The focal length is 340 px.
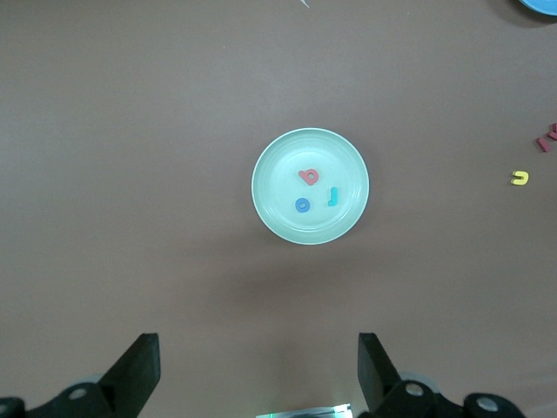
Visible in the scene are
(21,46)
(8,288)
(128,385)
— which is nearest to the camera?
(128,385)

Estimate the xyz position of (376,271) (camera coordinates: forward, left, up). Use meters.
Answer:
(0.620, -0.175, -0.107)

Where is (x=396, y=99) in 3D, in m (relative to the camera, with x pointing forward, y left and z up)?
(0.564, -0.193, 0.190)

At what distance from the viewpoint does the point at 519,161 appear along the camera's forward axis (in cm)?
58.0

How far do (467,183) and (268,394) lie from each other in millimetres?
552

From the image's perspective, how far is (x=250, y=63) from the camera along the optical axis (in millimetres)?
555

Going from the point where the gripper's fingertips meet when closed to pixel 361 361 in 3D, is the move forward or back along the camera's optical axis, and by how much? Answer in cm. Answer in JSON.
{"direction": "back", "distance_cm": 2.3}

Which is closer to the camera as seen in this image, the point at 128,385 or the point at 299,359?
the point at 128,385

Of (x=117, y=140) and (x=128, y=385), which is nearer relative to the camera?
(x=128, y=385)

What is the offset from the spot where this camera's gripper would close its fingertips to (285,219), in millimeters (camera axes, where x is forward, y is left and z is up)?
(430, -17, 50)

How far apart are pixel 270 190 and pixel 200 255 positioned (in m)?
0.18

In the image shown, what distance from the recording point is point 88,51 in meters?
0.55

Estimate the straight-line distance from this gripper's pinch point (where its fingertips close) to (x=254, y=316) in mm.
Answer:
494

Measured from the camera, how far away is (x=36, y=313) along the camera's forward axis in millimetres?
641

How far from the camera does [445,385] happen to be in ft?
2.17

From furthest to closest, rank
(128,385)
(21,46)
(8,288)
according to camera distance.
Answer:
1. (8,288)
2. (21,46)
3. (128,385)

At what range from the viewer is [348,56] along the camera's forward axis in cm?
55.1

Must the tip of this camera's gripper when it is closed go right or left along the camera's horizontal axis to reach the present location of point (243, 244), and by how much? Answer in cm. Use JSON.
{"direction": "left", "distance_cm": 5.8}

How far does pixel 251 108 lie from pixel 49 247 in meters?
0.45

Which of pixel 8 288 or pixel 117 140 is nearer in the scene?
pixel 117 140

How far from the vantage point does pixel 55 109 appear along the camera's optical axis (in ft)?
1.87

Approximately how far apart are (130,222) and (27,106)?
25.8 centimetres

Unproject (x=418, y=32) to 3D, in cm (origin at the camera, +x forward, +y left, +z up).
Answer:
(54.3, -22.3, 29.3)

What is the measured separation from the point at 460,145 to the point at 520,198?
0.478 feet

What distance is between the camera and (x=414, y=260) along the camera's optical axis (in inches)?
24.23

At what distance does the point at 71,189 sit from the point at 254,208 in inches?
12.89

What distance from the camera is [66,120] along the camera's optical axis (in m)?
0.57
